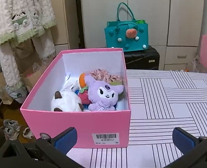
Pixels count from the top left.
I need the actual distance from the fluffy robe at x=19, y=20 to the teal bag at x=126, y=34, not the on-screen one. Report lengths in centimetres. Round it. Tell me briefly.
That's roughly 71 centimetres.
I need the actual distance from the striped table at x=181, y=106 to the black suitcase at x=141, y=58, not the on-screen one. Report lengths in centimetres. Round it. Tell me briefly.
That's roughly 71 centimetres.
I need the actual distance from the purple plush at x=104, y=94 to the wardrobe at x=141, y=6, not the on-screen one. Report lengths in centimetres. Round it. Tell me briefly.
That's roughly 98 centimetres.
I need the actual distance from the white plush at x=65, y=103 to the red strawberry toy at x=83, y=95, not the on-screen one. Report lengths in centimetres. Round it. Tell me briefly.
That's roughly 6 centimetres.
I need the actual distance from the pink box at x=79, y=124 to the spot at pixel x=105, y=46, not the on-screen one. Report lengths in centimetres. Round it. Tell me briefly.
That's roughly 104 centimetres.
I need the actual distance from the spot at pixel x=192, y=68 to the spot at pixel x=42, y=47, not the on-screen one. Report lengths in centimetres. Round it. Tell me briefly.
That's roughly 137 centimetres.
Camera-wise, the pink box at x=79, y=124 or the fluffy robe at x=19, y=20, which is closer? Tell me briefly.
The pink box is the nearer one.
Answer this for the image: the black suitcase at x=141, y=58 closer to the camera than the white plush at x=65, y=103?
no
